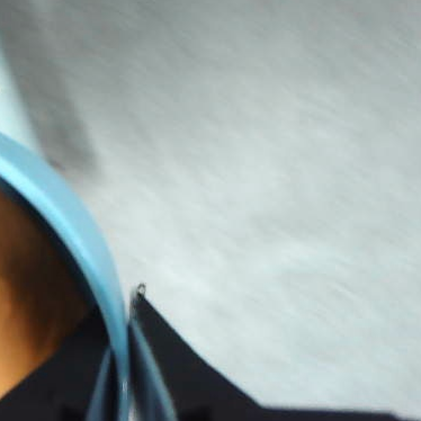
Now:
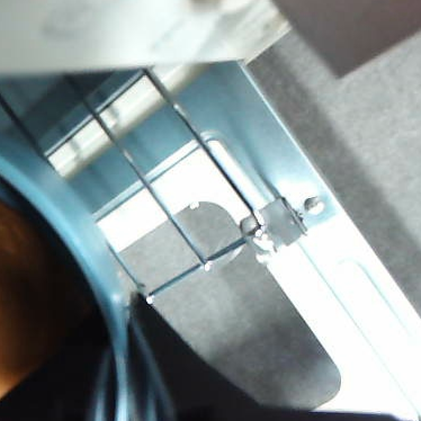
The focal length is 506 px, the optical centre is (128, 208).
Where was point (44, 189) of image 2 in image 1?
moved
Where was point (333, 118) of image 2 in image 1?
[48, 15]
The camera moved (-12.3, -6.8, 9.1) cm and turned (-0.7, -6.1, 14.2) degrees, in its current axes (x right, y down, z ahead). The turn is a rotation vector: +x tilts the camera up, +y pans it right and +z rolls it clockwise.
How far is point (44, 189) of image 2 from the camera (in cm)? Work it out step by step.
Match in image 1: it moved, so can't triangulate
Depth ≈ 9.8 cm
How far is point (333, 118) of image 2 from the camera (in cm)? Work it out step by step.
Match in image 1: (48, 15)
Lens distortion: small
With the camera's turn undone = (48, 15) rotated by (0.7, 6.1, -14.2) degrees = (57, 30)
Parallax in x = 57 − 333 = -276 px
Pixels from centre = 57 − 128 = -71 px
Depth = (focal length × move right − pixels from centre × move ahead) ÷ parallax = (506 × (-12.3) − (-71) × 9.1) ÷ (-276) = (-6223.8 − (-646.1)) ÷ (-276) = -5577.7 ÷ (-276) = 20.2 cm
